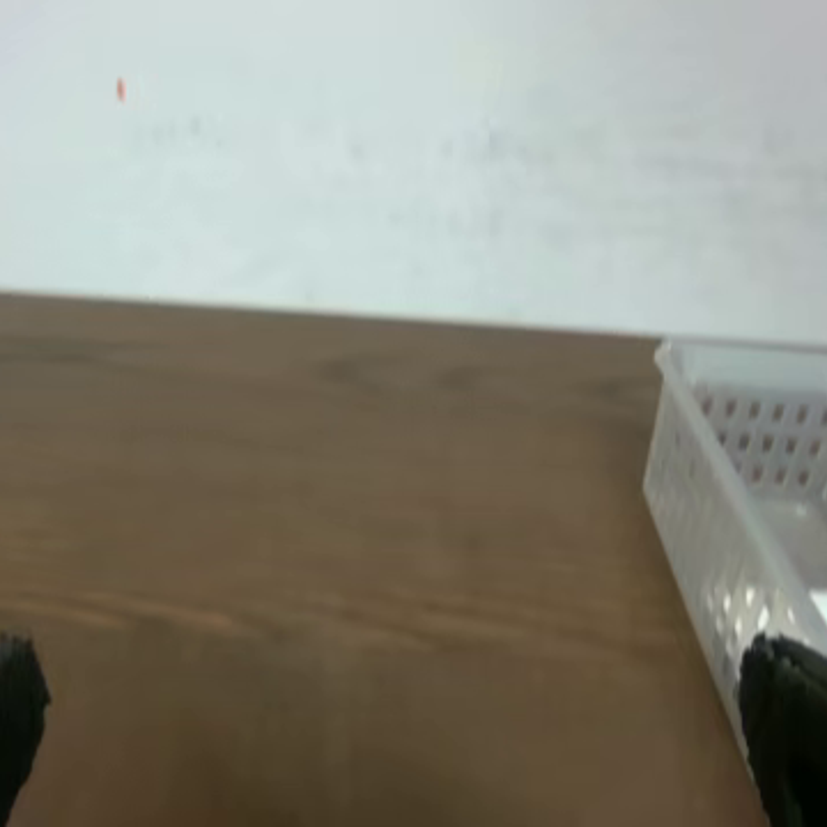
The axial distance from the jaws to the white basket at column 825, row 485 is 0.286 metres.
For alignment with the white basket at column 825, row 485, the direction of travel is right.
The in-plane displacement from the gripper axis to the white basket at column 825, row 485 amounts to 0.248 metres to the right and 0.146 metres down.
